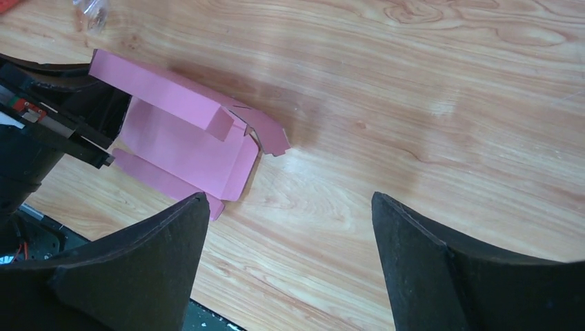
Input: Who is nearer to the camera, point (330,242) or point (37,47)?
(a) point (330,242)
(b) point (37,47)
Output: (a)
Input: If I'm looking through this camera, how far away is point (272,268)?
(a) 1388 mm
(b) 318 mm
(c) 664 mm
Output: (b)
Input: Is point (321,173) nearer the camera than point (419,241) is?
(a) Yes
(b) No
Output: (b)
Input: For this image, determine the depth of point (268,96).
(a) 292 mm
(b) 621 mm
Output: (a)
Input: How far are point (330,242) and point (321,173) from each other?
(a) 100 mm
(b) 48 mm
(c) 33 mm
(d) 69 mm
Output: (d)
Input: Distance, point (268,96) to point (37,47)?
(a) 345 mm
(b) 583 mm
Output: (a)
